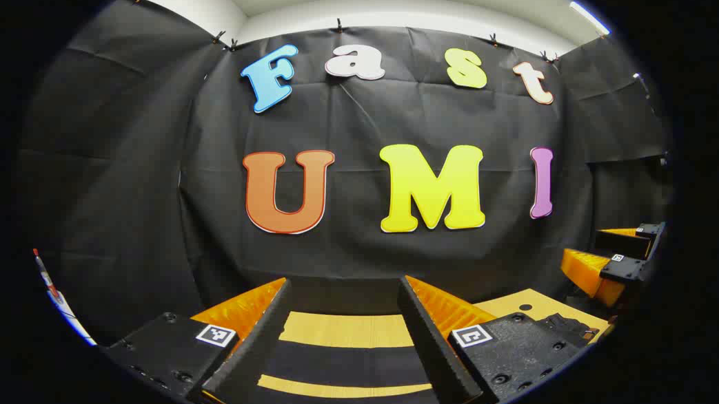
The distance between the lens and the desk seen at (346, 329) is 549 millimetres.
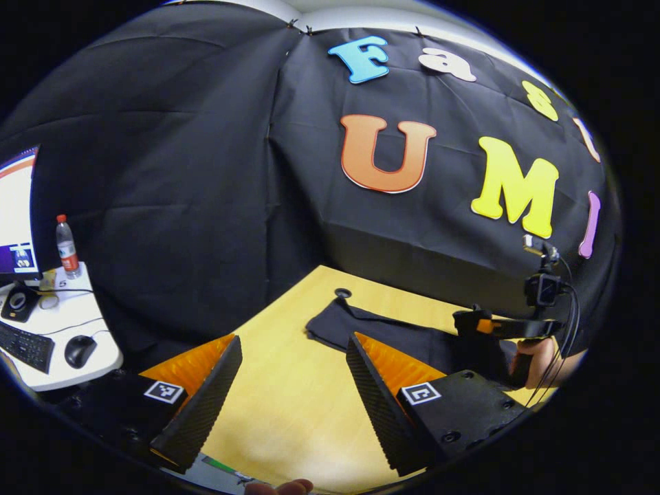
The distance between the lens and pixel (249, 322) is 433 millimetres.
